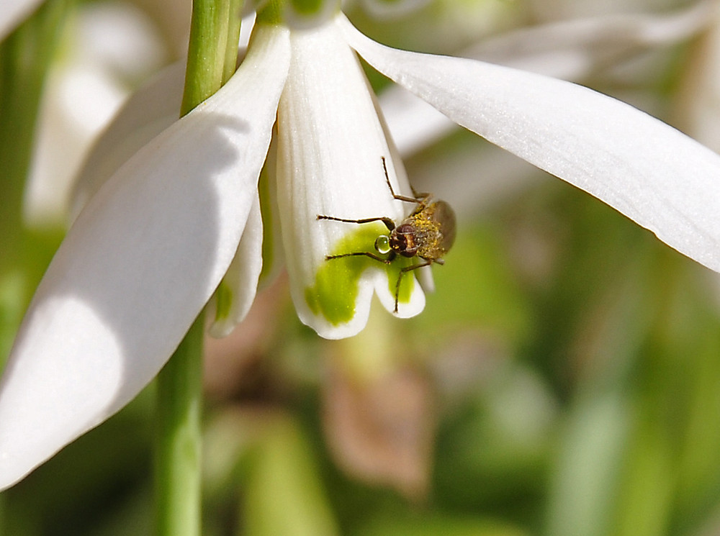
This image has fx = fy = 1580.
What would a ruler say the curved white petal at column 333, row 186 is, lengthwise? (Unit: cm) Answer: 1.0 cm
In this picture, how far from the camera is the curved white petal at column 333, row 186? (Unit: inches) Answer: 2.0 in
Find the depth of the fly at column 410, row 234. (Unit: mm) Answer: 54 mm
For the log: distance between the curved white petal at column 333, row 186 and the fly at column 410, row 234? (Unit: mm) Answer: 4 mm
